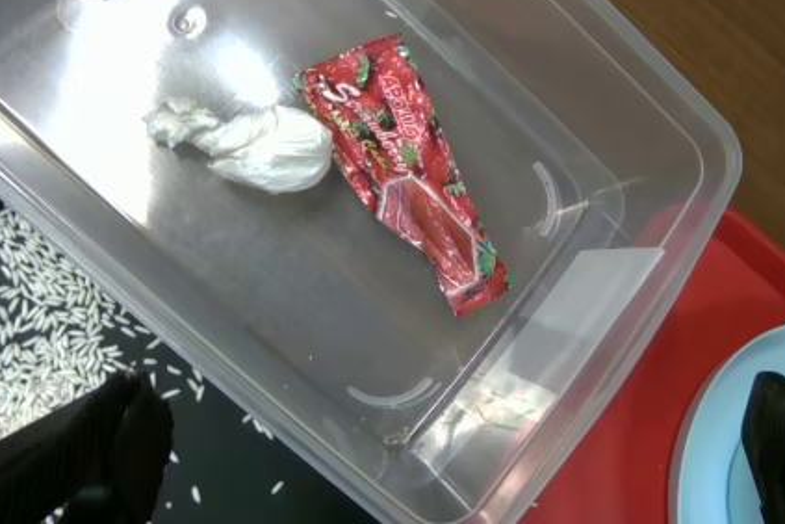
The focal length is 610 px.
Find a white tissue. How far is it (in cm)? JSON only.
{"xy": [268, 149], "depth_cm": 24.5}
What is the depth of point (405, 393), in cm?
27.6
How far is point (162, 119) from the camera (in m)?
0.255
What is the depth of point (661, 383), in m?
0.314
